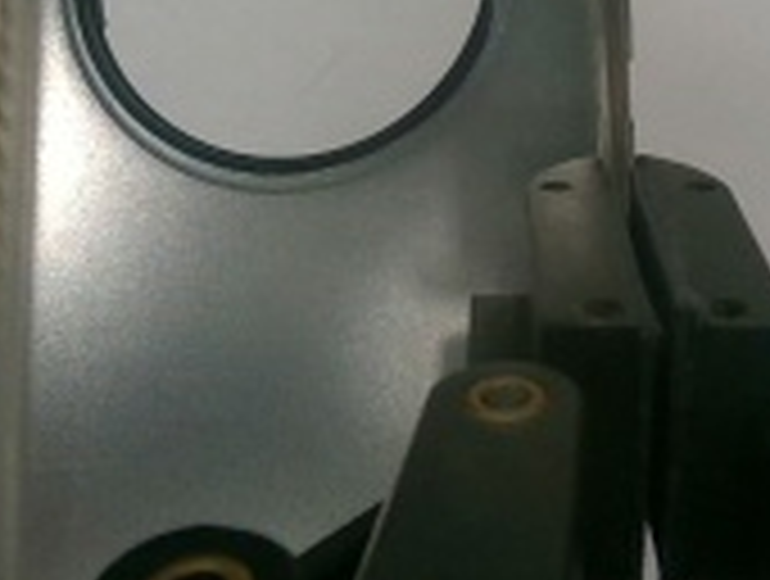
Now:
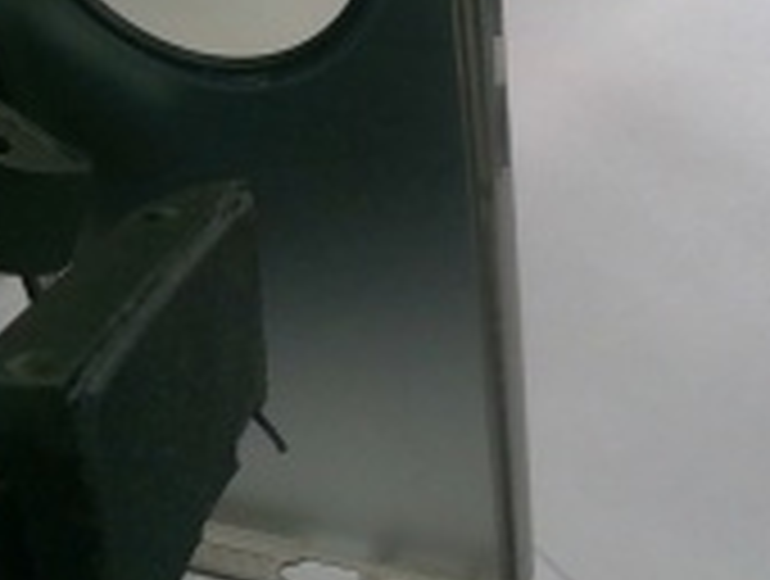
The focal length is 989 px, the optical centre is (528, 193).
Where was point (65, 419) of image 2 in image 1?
on the gripper
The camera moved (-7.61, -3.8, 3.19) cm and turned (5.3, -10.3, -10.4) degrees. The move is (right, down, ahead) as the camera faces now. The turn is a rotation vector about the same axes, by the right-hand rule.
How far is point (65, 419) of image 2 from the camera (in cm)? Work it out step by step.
Match in image 1: it moves with the camera, so can't triangulate
Depth ≈ 6.4 cm
